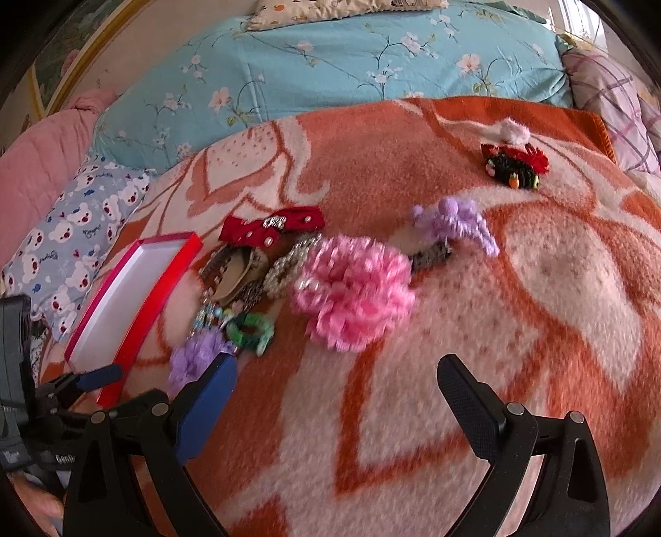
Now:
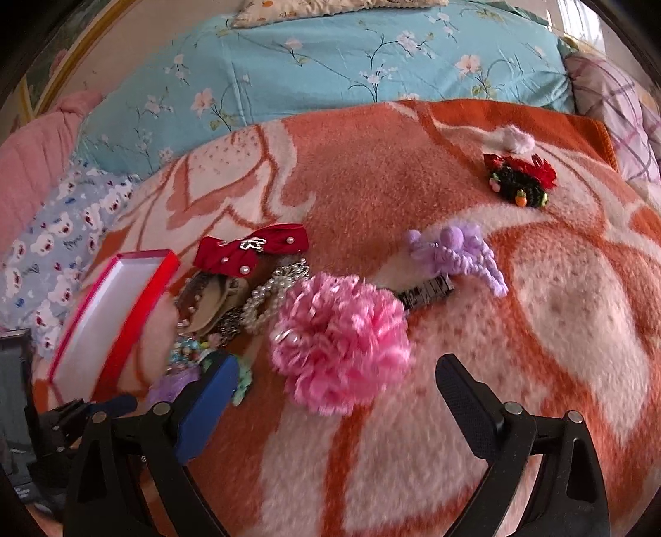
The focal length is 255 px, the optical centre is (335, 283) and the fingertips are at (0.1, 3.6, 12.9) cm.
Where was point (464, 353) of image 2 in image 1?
[462, 302]
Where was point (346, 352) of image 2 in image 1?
[361, 290]
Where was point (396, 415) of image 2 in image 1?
[405, 351]
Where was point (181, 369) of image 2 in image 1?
[205, 333]
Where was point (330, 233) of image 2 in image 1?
[344, 213]
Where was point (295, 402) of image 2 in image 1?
[316, 337]
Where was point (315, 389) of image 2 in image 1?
[334, 320]
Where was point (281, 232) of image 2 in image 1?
[300, 212]
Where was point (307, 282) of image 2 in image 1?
[326, 243]
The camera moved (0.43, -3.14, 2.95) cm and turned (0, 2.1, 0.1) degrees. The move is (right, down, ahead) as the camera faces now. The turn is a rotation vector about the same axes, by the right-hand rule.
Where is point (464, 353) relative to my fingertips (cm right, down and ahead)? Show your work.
Match in image 1: (462, 302)
Lens distortion: too large to triangulate
Depth ≈ 14.4 cm
Right of the camera ≈ 8.2 cm
Down from the camera ≈ 4.5 cm
From the fingertips = (right, down, depth) - fingertips = (8.2, 4.5, 14.4) - (0.1, 3.6, 12.9) = (8.1, 0.9, 1.5) cm
Would closing now pinch that exact spot? no
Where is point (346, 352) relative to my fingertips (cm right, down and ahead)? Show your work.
Match in image 1: (361, 290)
Lens distortion: small
Without the rotation = (361, 290) rotated by (0, -2.1, -0.1) degrees = (352, 290)
Parallax in y = 290 - 352 = -62 px
Pixels from centre = 290 - 283 = 7 px
Depth = (focal length · move down - pixels from centre · move ahead) / parallax = (255 · (-3.14) - 7 · 2.95) / (-62) = (-800.7 - 20.65) / (-62) = -821.35 / (-62) = 13.2 cm
Right of the camera = (x - centre x) · depth / focal length = (346 - 335) · 13.2 / 255 = 0.6 cm
Down from the camera = (y - centre y) · depth / focal length = (352 - 283) · 13.2 / 255 = 3.6 cm
From the fingertips = (right, down, depth) - fingertips = (0.6, 3.6, 13.2) - (0.1, 3.6, 12.9) = (0.5, 0.0, 0.3) cm
Would closing now pinch that exact spot? yes
